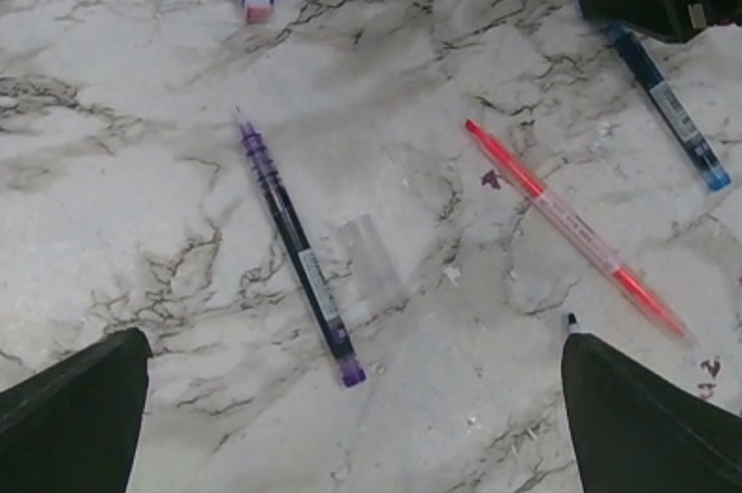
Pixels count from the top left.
As the wrist camera sees it, which direction, right or left, brings the gripper toward contact with the red-pink pen at (515, 170)?
1) left
2) right

2) right

Suppose the picture is shown in a mirror. Does the blue pen at (631, 49) then appear on the left?
1) yes
2) no

1) yes

In pixel coordinates where y counts downward from the top row, which of the purple-dark pen at (272, 185) or the blue pen at (631, 49) has the larger y value?
1) the purple-dark pen
2) the blue pen

1) the purple-dark pen

To drag the purple-dark pen at (272, 185) away from the red-pink pen at (515, 170), should I pull it leftward in the picture?
1) yes
2) no

1) yes

If a cloth were dragged sideways across the view toward the left, which would be the final one it met, the purple-dark pen at (272, 185) or the blue pen at (631, 49)?
1) the blue pen
2) the purple-dark pen

2) the purple-dark pen

